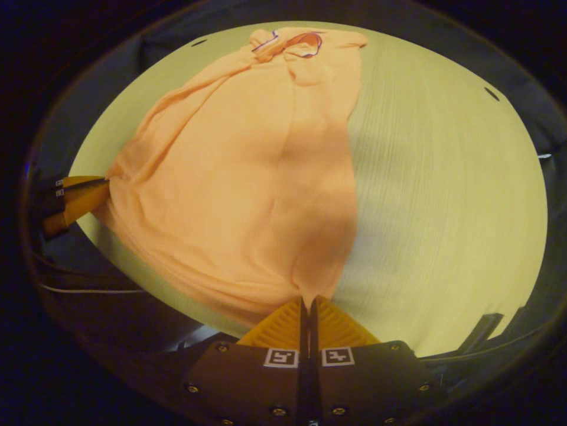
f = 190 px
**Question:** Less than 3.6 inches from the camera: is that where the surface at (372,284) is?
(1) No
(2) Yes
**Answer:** (1)

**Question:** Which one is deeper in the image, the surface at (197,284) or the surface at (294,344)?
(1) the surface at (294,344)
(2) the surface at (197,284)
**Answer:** (2)

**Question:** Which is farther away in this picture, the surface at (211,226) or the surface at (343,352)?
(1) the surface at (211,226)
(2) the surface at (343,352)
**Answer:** (1)

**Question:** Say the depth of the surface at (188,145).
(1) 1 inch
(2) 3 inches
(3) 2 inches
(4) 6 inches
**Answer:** (4)

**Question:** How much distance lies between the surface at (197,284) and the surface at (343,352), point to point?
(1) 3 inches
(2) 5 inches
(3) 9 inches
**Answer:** (2)

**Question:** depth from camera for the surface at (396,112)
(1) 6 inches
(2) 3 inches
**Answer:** (1)

